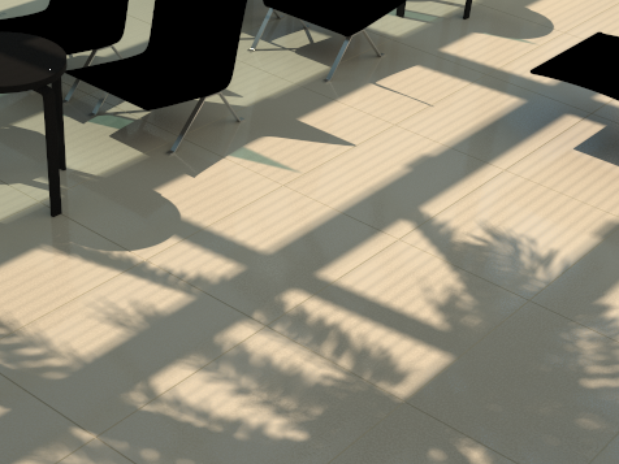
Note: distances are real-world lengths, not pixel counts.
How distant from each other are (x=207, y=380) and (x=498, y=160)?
9.40 ft

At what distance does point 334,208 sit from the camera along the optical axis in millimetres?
6536

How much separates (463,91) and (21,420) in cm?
434

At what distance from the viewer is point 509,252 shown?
20.6ft

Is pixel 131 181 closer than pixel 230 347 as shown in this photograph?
No

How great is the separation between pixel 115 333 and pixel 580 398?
7.23 ft

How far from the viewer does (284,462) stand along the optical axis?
470cm

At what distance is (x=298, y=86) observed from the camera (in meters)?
7.89

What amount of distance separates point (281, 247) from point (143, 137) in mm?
1443

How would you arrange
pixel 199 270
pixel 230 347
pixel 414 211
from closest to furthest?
pixel 230 347 → pixel 199 270 → pixel 414 211

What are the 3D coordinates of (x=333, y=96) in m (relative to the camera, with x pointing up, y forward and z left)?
(0.88, 7.79, -0.15)

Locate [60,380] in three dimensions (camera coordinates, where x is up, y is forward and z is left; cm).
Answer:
(-66, 503, 112)

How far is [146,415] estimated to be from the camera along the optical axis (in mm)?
4872

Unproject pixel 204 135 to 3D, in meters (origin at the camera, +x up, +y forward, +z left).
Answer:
(0.58, 7.17, 0.65)

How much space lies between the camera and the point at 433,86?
317 inches

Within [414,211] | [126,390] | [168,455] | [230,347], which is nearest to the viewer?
[168,455]

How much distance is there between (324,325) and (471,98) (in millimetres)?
2919

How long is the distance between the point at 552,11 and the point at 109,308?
17.4ft

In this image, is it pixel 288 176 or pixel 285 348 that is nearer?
pixel 285 348

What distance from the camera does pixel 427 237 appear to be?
250 inches

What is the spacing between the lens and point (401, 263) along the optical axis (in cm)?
611

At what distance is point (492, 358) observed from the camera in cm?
545
